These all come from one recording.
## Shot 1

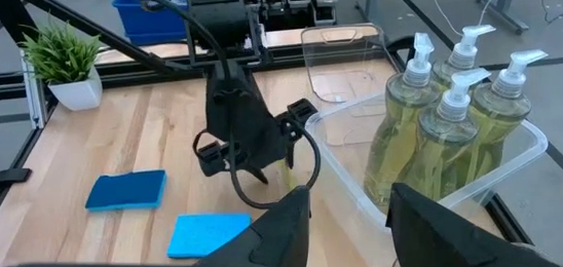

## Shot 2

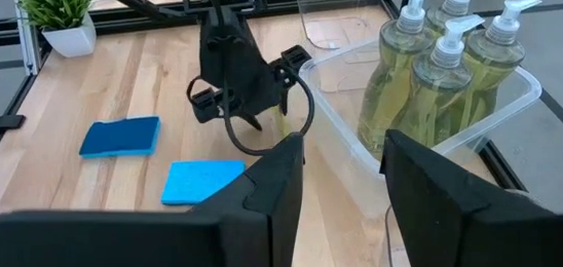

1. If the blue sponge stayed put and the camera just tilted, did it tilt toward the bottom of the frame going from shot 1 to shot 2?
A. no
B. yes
B
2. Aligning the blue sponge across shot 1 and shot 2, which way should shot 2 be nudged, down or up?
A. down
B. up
A
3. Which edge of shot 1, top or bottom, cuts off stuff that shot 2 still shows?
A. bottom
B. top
A
